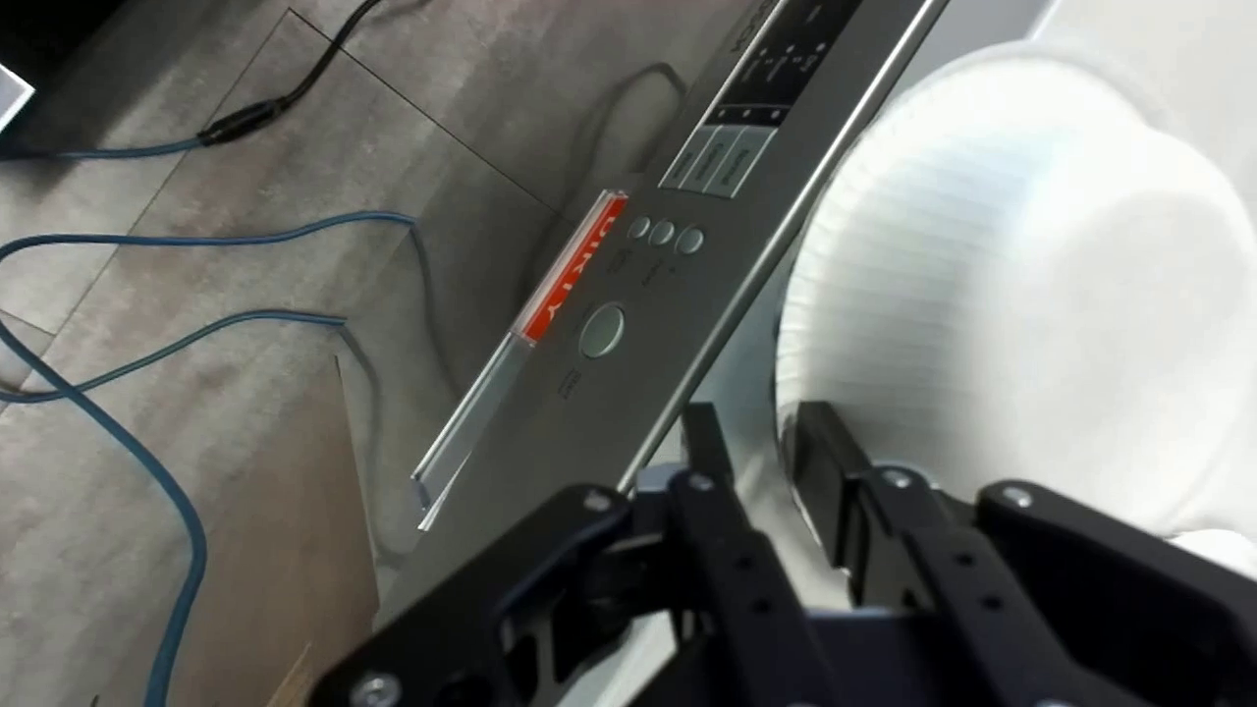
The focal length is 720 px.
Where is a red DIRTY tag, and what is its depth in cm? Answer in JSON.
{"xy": [572, 270], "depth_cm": 31.4}
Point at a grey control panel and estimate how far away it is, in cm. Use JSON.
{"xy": [668, 294], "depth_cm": 24.2}
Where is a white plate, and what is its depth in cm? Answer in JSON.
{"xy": [1001, 294], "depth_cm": 15.6}
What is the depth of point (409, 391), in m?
0.985
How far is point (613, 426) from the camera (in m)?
0.229
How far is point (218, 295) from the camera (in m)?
0.874
